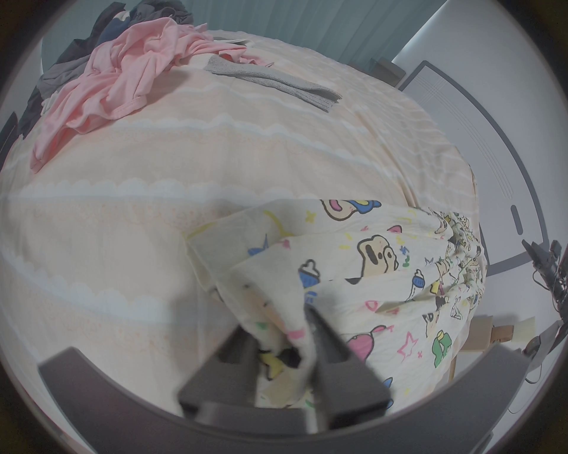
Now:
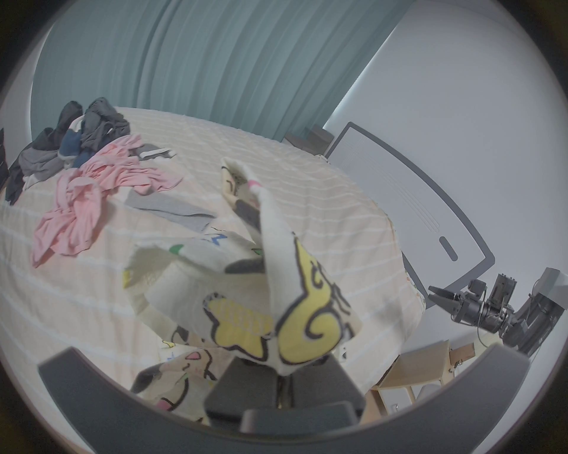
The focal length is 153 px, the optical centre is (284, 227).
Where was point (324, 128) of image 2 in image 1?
[393, 62]
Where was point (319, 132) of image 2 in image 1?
[388, 65]
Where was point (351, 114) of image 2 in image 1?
[425, 52]
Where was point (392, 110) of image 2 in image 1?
out of view
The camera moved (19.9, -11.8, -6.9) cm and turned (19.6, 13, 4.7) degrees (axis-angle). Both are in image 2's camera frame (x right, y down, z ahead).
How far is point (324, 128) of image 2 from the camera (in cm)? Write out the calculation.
Match in image 1: (393, 62)
Lens distortion: too large to triangulate
Estimated depth ≈ 148.5 cm
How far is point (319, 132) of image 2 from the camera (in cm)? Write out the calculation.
Match in image 1: (388, 65)
Lens distortion: too large to triangulate
Estimated depth ≈ 146.6 cm
